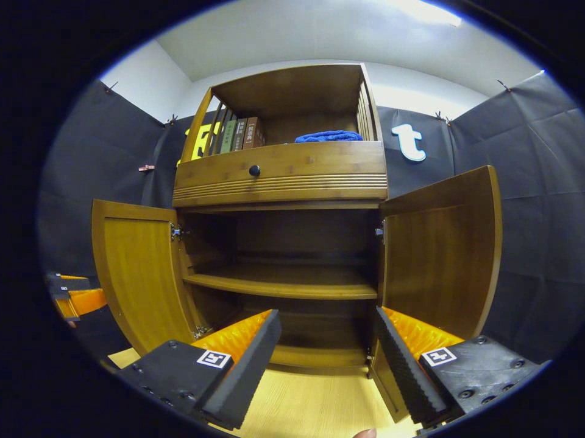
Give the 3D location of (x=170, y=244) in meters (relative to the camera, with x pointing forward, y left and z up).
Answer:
(0.484, 0.358, -0.078)

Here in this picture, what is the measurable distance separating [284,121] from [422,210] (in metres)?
0.89

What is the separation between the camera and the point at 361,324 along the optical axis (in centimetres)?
66.1

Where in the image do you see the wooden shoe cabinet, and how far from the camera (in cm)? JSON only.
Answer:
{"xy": [281, 182], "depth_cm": 43.1}

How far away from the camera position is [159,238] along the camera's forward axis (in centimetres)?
44.2

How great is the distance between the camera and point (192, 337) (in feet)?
1.53

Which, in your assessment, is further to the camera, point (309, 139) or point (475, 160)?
point (475, 160)

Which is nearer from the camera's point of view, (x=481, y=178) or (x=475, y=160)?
(x=481, y=178)

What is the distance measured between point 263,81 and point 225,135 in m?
0.30

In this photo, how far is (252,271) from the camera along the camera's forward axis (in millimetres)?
657

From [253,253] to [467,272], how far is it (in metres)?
0.83

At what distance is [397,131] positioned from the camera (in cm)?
96.3

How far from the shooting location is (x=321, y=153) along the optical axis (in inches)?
16.32

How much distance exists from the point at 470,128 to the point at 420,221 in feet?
4.01

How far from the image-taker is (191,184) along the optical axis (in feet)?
1.63

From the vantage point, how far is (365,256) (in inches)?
30.64

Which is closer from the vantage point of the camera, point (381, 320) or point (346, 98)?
point (381, 320)

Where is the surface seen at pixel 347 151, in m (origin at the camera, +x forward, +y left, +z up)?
(0.400, -0.118, 0.172)
